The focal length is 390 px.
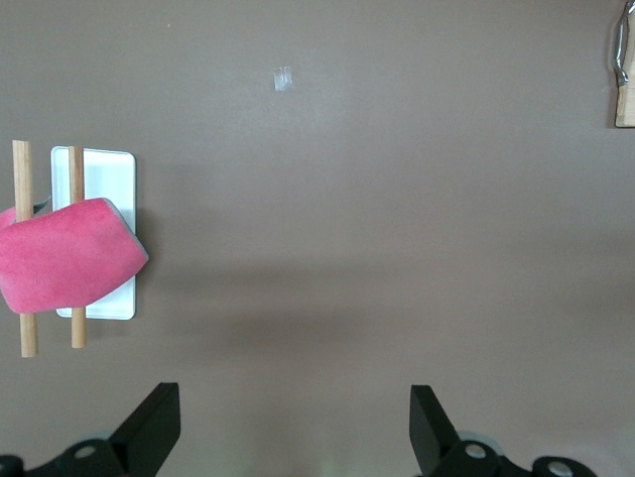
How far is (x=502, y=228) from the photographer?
0.606m

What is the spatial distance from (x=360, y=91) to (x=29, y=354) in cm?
52.8

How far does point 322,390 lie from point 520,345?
34.0 cm

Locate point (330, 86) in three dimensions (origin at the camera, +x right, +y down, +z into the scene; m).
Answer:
(0.018, -0.213, 0.548)

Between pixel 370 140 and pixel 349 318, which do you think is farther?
pixel 349 318

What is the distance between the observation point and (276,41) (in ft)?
1.747

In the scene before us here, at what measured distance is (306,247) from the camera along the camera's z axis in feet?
1.913

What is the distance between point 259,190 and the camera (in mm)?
563

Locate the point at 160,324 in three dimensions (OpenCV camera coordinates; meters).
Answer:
(-0.234, 0.128, 0.583)

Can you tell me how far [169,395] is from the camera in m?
0.140

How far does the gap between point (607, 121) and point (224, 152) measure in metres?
0.581

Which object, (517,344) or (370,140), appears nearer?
(370,140)

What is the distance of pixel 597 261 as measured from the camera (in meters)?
0.631

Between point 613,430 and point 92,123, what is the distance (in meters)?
0.990

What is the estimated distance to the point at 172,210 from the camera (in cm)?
55.7

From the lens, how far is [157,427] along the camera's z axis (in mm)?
129

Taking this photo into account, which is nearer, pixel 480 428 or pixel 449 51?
pixel 449 51

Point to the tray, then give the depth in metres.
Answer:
(109,177), 0.539 metres
